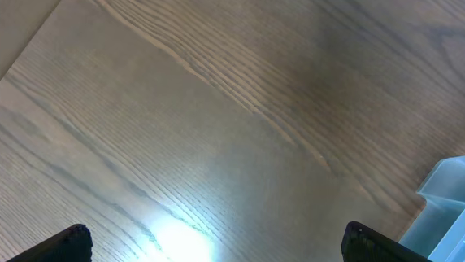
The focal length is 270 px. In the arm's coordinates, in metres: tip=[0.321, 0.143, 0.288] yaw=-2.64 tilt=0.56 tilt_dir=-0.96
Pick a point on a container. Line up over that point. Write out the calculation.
Container: pixel (449, 210)
Where the gripper would land: (224, 186)
Offset right in the picture: about 0.280 m
Offset up in the picture: about -0.024 m
Picture right, in the arm's axes = (cos(yaw), sin(yaw)) = (cos(-2.64), sin(-2.64)) = (-0.877, -0.481)
Picture up, in the arm's axes = (-sin(yaw), cos(yaw)) = (0.481, -0.877)
Move = offset right * picture right + offset up * picture up = 0.280 * (-0.877, -0.481) + (-0.024) * (0.481, -0.877) = (-0.257, -0.114) m
Goal = tip + move = (0.321, 0.143) + (-0.257, -0.114) = (0.064, 0.029) m
Length of the move = sqrt((-0.257)^2 + (-0.114)^2) = 0.281 m
Lined up to begin with (within 0.02 m)? 0.281 >= 0.02, so no
